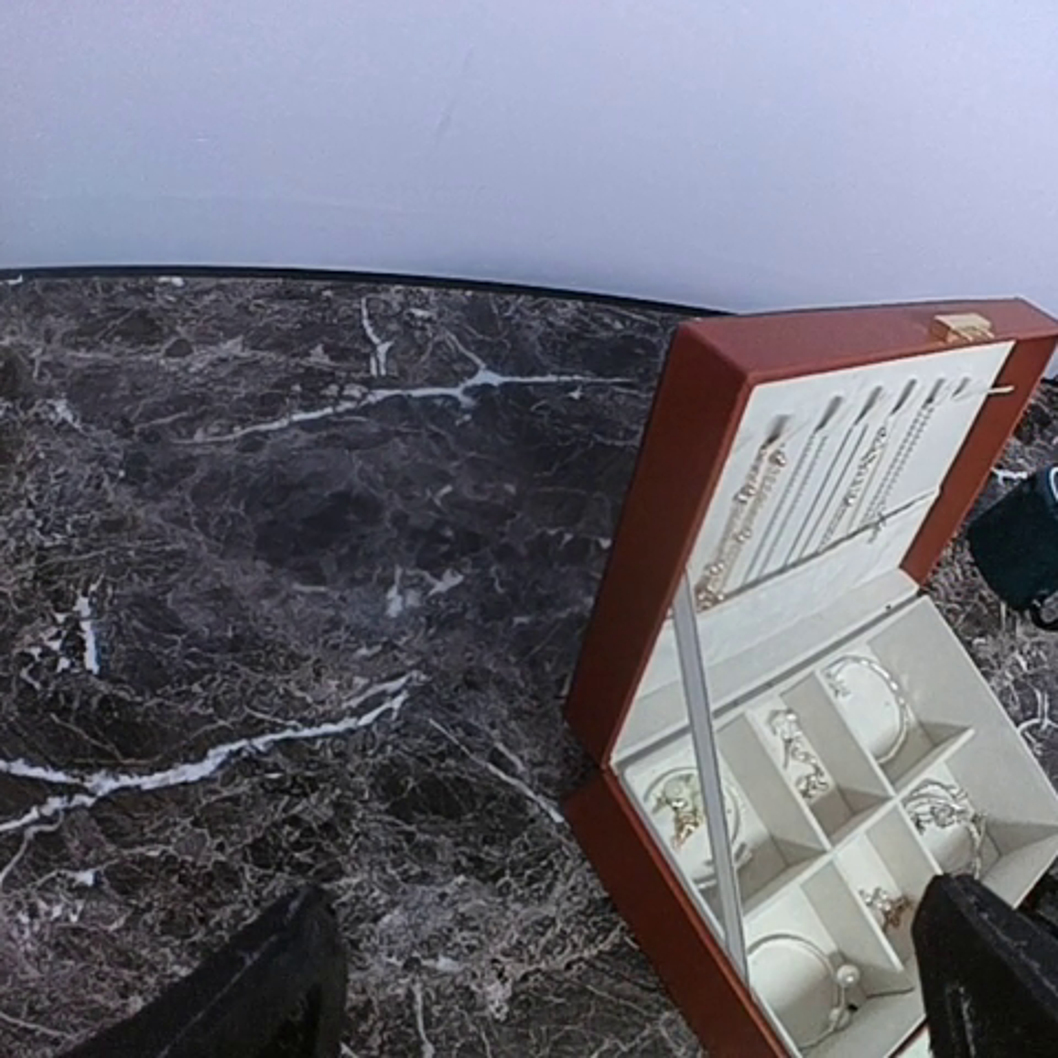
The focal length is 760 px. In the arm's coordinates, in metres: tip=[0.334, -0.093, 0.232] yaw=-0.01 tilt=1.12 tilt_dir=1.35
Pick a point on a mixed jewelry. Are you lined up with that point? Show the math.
Mixed jewelry: at (940, 805)
Going straight down, the gripper lands at: (413, 989)
Gap right in the image ~ 0.284 m
Gap up in the image ~ 0.101 m
Image right, in the arm's axes = (cos(yaw), sin(yaw)) = (cos(-0.01), sin(-0.01)) = (1.000, -0.010)
Image up, in the arm's axes = (-sin(yaw), cos(yaw)) = (0.010, 1.000)
Move = gap right * image right + gap up * image up = 0.284 * (1.000, -0.010) + 0.101 * (0.010, 1.000) = (0.285, 0.098) m
Target = tip + move = (0.334, -0.093) + (0.285, 0.098) = (0.619, 0.005) m
Length of the move = sqrt(0.285**2 + 0.098**2) = 0.301 m
Lined up (within 0.02 m)? 0.301 >= 0.02, so no
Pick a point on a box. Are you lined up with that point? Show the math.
Box: at (799, 737)
Going straight down, the gripper lands at: (413, 989)
Gap right in the image ~ 0.187 m
Gap up in the image ~ 0.136 m
Image right, in the arm's axes = (cos(yaw), sin(yaw)) = (cos(-0.01), sin(-0.01)) = (1.000, -0.010)
Image up, in the arm's axes = (-sin(yaw), cos(yaw)) = (0.010, 1.000)
Move = gap right * image right + gap up * image up = 0.187 * (1.000, -0.010) + 0.136 * (0.010, 1.000) = (0.188, 0.134) m
Target = tip + move = (0.334, -0.093) + (0.188, 0.134) = (0.522, 0.041) m
Length of the move = sqrt(0.188**2 + 0.134**2) = 0.231 m
Lined up (within 0.02 m)? 0.231 >= 0.02, so no
